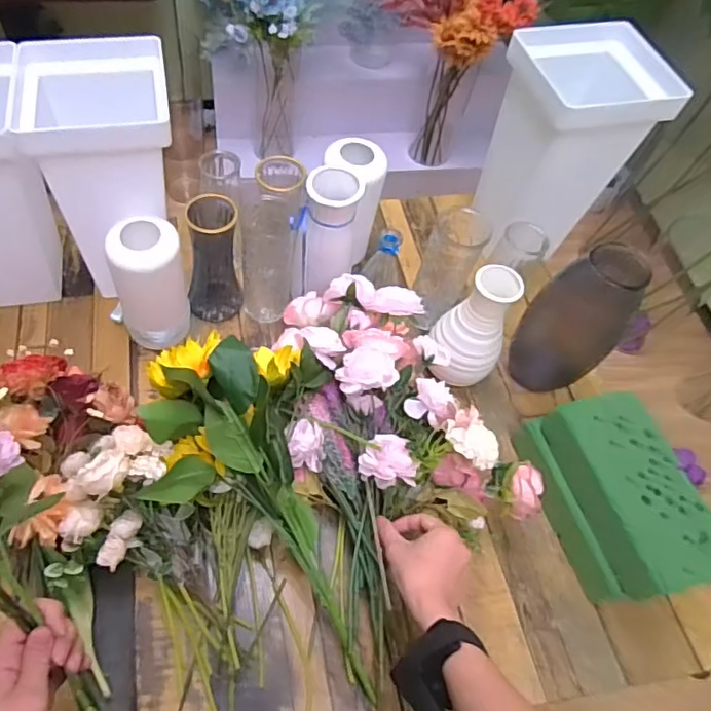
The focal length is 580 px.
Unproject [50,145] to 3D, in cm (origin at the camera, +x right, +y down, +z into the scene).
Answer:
(-33.5, -23.0, 59.6)

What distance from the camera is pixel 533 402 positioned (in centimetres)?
91.1

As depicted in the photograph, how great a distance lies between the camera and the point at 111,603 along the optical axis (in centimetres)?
64.9

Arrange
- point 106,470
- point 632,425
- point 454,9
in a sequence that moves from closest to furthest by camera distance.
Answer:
point 106,470 < point 632,425 < point 454,9

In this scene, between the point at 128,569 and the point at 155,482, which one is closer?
the point at 155,482

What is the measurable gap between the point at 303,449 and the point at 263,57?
4.351ft

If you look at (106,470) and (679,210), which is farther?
(679,210)

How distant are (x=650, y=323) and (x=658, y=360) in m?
0.12

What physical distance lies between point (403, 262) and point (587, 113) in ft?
1.15

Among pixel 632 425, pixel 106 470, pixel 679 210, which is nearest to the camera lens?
pixel 106 470

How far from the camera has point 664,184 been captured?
1.89m

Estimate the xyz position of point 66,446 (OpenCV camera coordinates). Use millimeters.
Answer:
(-346, 109, 656)

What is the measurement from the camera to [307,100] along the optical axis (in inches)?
76.18

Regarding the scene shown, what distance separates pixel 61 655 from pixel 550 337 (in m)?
0.68

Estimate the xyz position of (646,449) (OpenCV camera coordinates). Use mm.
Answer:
(341, 112, 744)

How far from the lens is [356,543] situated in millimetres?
703

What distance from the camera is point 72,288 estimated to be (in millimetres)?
873

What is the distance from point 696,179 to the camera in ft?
5.89

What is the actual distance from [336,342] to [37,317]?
47.6 cm

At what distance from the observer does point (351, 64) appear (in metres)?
1.89

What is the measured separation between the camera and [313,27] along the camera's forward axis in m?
1.58

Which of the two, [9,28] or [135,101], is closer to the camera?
[135,101]

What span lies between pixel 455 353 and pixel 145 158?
0.48m
